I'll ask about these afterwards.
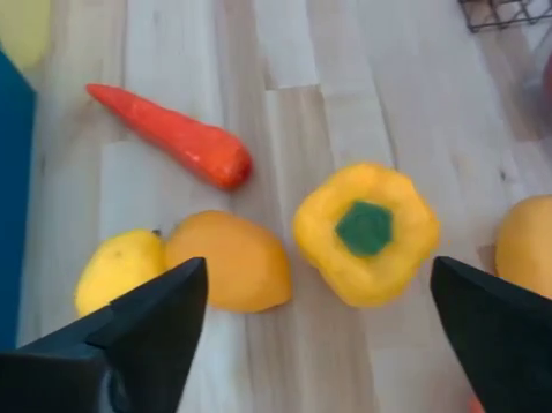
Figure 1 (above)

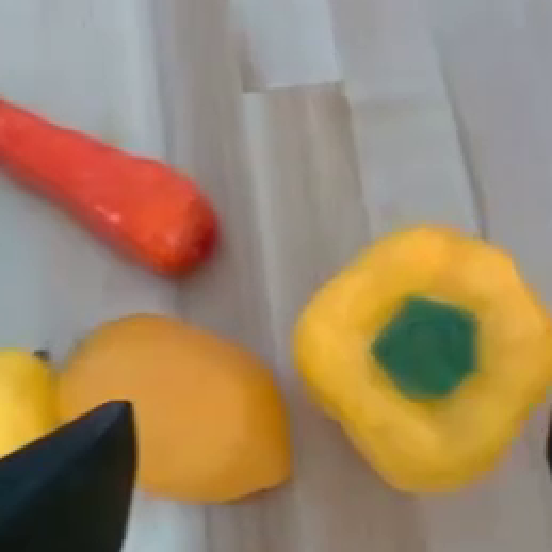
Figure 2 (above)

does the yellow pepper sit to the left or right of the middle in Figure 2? Right.
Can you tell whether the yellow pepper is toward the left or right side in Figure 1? Right.
